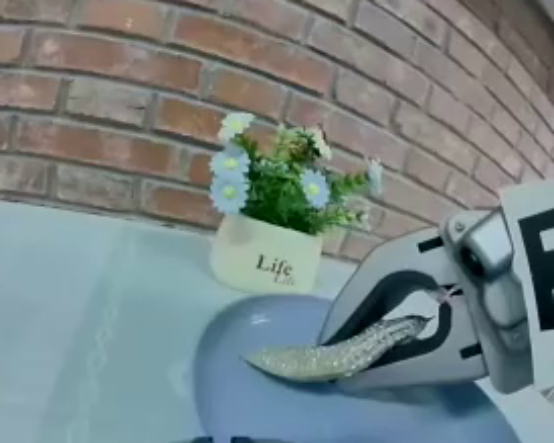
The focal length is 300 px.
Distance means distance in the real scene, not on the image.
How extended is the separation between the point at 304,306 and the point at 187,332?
10.5 centimetres

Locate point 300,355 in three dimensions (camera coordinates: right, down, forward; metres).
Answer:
(0.017, 0.083, 0.182)

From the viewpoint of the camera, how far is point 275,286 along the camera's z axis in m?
0.31

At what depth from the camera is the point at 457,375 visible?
153 millimetres

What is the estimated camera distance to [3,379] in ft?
0.35

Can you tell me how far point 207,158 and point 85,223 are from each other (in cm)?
18.9

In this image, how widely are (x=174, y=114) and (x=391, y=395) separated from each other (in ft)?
1.33

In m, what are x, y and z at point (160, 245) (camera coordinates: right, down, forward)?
(-0.142, 0.027, 0.357)

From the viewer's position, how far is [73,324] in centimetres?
17.2

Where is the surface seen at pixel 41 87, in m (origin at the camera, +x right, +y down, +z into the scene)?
(-0.292, -0.193, 0.324)

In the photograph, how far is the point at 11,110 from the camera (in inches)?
12.38

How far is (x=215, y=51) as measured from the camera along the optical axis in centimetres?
39.5

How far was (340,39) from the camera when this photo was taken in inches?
17.64

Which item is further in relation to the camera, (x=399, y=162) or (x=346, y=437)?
(x=399, y=162)

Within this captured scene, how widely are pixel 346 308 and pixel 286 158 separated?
0.15 metres

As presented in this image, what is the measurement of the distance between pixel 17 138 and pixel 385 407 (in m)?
0.52

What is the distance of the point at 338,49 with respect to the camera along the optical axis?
1.482 ft

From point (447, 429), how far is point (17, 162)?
22.19 inches

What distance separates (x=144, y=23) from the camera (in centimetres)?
35.3

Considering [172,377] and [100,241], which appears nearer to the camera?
[172,377]

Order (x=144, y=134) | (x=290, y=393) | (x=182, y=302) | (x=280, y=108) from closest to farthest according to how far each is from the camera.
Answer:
1. (x=290, y=393)
2. (x=182, y=302)
3. (x=144, y=134)
4. (x=280, y=108)

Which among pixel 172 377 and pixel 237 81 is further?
pixel 237 81

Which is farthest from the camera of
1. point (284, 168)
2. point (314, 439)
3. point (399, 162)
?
point (399, 162)
